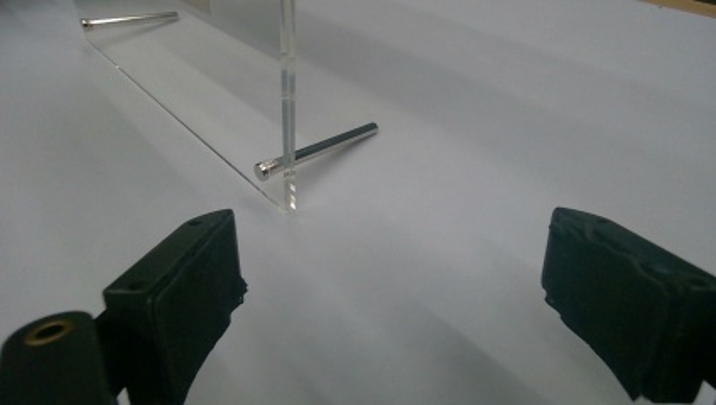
The point at (468, 350) sits 0.117 m from the camera.
The distance between the lens and the point at (434, 314) is 0.125 m.
The point at (22, 144) sits 0.190 m from the camera.
The point at (676, 127) has a depth from the camera of 0.192 m.
Of the two, the point at (515, 76) and the point at (186, 183), the farther is the point at (515, 76).
The camera sees the point at (500, 183) at a depth of 0.166 m.
